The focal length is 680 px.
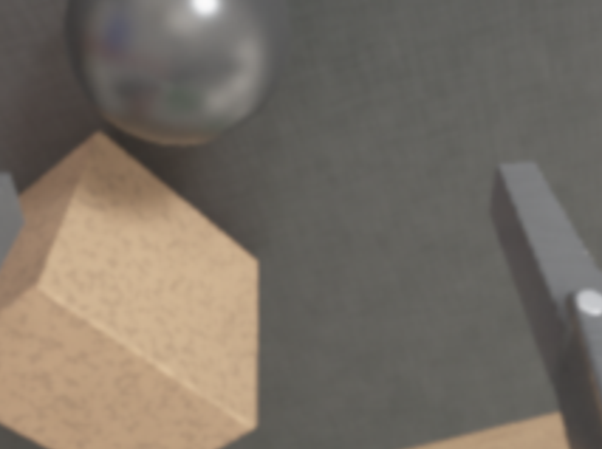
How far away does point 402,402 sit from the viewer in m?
0.319

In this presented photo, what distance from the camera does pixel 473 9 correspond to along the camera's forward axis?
0.199 meters

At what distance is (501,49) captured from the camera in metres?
0.208

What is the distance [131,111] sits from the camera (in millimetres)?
156

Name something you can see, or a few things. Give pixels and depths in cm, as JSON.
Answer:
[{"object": "box", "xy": [114, 326], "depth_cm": 18.0}]

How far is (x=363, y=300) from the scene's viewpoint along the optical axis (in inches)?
10.87
